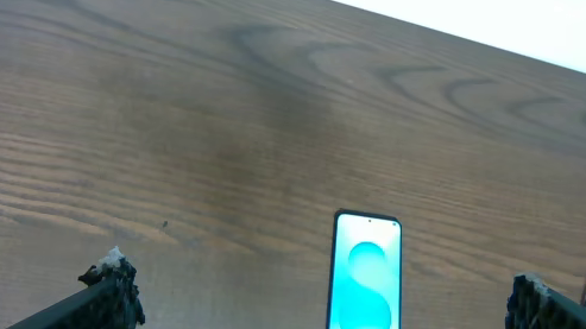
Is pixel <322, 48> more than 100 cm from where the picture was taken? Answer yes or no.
no
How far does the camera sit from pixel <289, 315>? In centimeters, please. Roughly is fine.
Depth: 37 cm.
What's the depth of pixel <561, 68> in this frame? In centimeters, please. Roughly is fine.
Estimated at 58 cm.
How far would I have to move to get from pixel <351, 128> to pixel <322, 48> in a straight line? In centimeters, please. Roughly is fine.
Roughly 12 cm.
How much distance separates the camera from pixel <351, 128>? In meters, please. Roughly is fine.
Estimated at 0.46 m.
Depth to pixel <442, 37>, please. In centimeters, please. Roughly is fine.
I'd estimate 55 cm.
